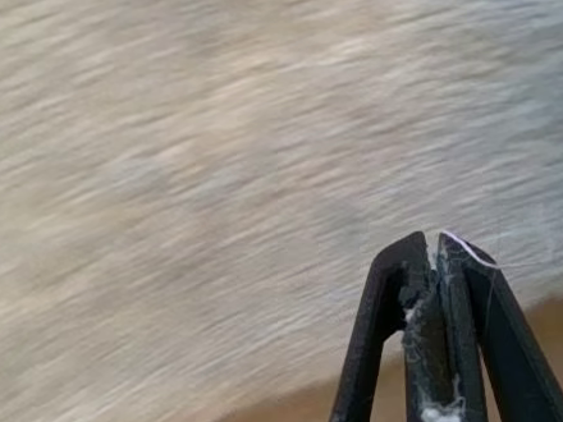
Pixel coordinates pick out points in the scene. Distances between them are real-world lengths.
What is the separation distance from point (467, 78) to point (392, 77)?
2.3cm

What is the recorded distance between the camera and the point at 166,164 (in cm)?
26.8

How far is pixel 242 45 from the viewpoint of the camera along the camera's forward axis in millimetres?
249

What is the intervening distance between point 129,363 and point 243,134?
0.103 metres

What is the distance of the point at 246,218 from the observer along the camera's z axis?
0.279 meters

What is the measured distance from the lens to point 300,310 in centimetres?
30.1

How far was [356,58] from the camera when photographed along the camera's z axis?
0.253m

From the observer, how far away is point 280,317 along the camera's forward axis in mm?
302

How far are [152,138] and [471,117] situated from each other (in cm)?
9.9

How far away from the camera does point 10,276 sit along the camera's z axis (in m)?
0.286

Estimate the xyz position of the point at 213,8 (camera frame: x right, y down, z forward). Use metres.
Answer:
(-0.018, -0.056, 0.243)

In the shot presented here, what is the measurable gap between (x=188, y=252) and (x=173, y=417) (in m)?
0.081

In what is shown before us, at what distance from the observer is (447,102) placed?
0.261 meters

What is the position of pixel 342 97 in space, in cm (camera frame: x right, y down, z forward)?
(1.9, -3.4, 25.9)

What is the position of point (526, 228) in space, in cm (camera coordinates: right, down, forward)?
(8.6, 0.6, 28.6)

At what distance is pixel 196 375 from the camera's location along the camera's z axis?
31.6cm
